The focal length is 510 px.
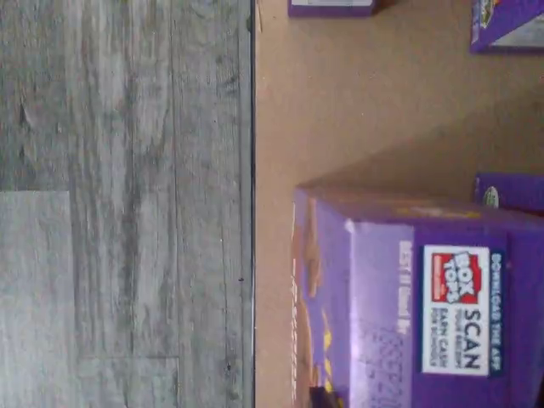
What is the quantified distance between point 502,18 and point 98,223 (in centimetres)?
29.0

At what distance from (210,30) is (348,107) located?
129mm

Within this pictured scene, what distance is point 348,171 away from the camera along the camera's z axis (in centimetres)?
30.2

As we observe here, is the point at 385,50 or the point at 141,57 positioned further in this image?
the point at 141,57

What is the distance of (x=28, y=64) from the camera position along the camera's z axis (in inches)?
14.40

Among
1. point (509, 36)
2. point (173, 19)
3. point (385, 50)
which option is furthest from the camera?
point (173, 19)

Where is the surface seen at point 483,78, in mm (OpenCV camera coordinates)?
(117, -77, 296)

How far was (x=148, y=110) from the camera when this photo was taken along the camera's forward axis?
369mm

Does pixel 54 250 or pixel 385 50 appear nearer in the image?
pixel 385 50

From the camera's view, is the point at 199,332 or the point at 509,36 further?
the point at 199,332

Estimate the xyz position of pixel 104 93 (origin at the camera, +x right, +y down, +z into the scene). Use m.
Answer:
(-0.125, -0.085, 0.368)

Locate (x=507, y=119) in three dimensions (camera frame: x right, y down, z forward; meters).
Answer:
(0.132, -0.054, 0.298)

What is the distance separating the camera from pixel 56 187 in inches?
14.72

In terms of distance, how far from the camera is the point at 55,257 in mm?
379

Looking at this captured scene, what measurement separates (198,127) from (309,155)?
0.349 feet

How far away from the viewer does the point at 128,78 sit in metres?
0.37

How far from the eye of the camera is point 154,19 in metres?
0.36

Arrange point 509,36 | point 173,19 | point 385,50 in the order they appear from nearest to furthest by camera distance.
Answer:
point 509,36 → point 385,50 → point 173,19

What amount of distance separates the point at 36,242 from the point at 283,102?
0.21 metres

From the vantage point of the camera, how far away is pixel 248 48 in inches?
14.36

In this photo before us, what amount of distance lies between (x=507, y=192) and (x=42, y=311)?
32.6 cm

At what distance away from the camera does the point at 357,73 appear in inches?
11.67
